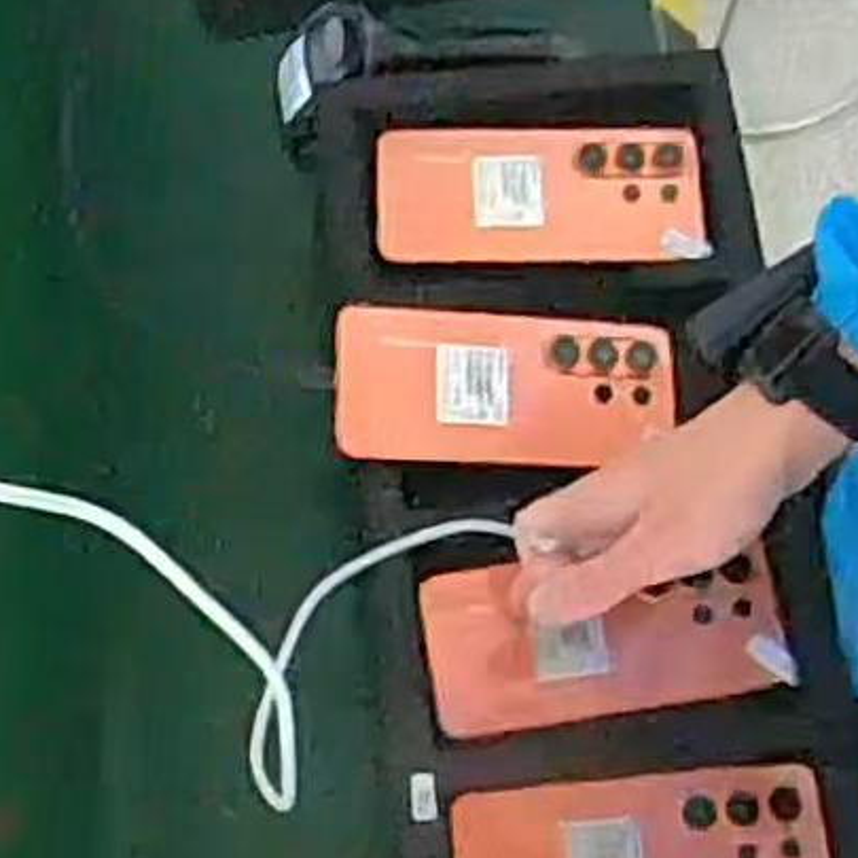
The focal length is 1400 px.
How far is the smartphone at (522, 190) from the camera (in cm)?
73.9
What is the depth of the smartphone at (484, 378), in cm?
69.6
